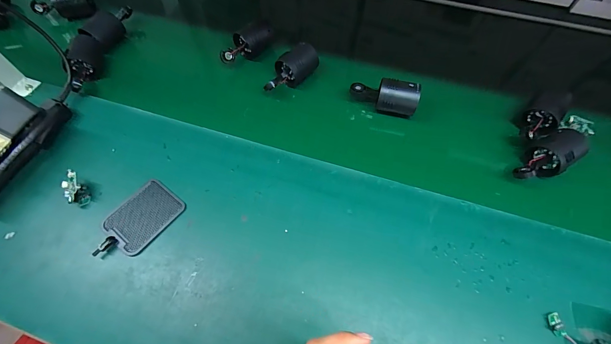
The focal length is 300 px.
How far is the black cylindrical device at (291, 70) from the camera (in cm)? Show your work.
Edges: (266, 91), (314, 48)
Real size ≈ 11.8 cm
Apparent size = sqrt((314 - 266)^2 + (91 - 48)^2) = 64 px
Distance from the camera = focal length * real size / apparent size = 300 * 11.8 / 64 = 55.3 cm
